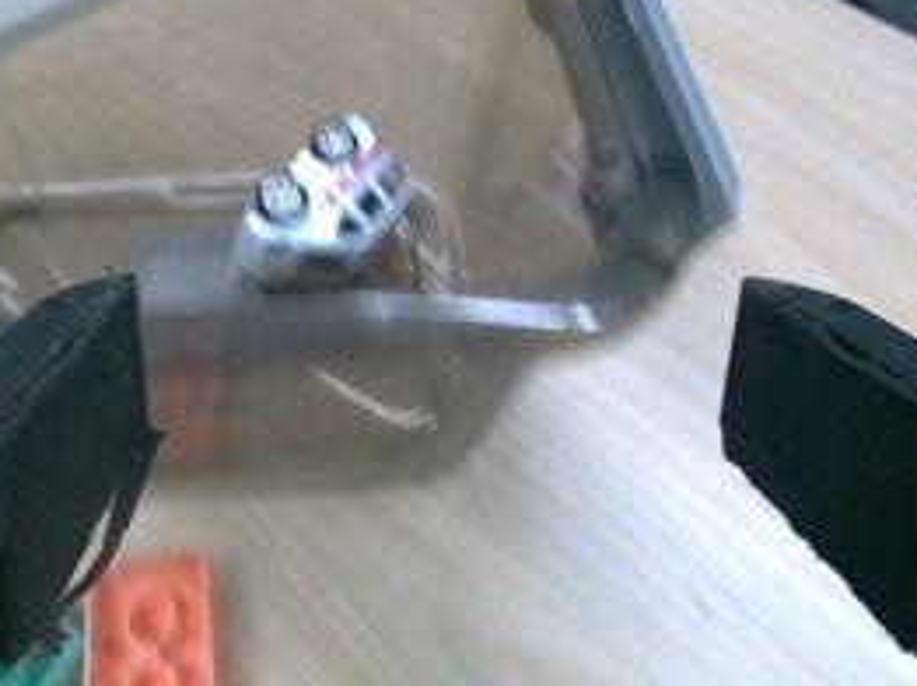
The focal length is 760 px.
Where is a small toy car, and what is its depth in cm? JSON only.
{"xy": [327, 208], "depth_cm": 24.3}
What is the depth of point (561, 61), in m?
0.183
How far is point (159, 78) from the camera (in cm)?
34.0
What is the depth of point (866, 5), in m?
1.358
